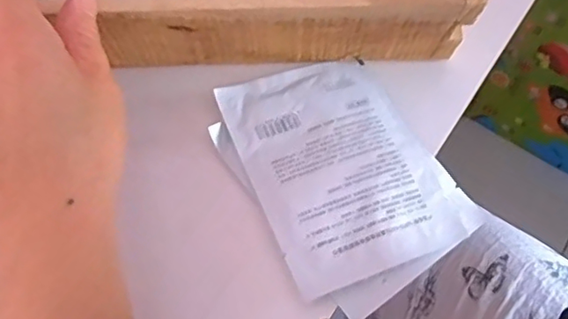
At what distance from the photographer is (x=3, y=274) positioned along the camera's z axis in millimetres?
210

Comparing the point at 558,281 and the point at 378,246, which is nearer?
the point at 378,246

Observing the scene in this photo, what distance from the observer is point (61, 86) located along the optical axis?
0.22 m

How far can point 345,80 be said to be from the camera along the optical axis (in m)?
0.34

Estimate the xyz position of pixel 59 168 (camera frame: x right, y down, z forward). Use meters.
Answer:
(-0.084, 0.003, 0.214)

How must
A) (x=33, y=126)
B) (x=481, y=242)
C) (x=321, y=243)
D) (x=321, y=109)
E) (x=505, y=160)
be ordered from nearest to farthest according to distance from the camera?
(x=33, y=126) → (x=321, y=243) → (x=321, y=109) → (x=481, y=242) → (x=505, y=160)

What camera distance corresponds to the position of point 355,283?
28.0 cm

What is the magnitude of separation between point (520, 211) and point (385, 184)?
1.00m

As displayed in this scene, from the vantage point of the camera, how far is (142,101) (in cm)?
32.1

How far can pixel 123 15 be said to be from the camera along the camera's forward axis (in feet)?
0.93

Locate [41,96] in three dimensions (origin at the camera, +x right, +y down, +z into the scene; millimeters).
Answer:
(-90, -24, 213)

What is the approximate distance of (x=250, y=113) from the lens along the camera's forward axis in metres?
0.32

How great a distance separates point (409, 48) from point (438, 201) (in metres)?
0.09

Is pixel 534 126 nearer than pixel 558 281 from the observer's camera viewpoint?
No

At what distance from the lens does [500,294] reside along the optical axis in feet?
1.70

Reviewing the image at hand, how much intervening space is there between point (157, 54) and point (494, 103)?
2.964 feet

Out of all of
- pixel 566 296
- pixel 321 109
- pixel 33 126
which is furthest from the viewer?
pixel 566 296

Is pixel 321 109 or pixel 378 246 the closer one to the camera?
pixel 378 246

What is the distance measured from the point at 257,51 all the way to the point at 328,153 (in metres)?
0.07

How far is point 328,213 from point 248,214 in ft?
0.14

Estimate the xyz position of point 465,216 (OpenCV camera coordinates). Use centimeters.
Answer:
(9.6, 3.0, 30.4)

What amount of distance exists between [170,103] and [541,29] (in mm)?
776

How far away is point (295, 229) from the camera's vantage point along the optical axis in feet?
0.94
